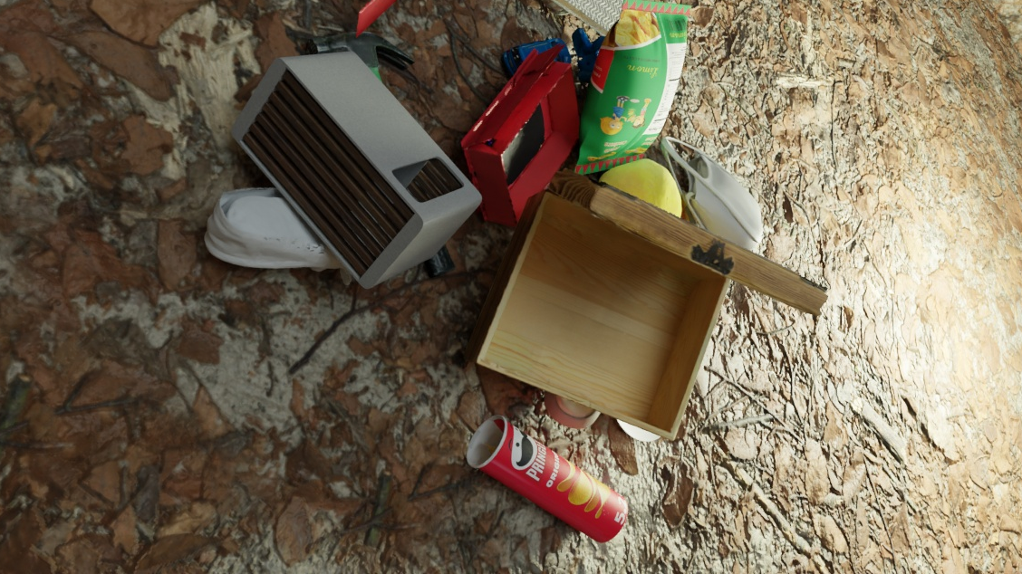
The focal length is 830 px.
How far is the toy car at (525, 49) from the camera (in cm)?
122.8
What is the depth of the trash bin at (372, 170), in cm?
89.7
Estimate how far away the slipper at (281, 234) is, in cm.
91.8
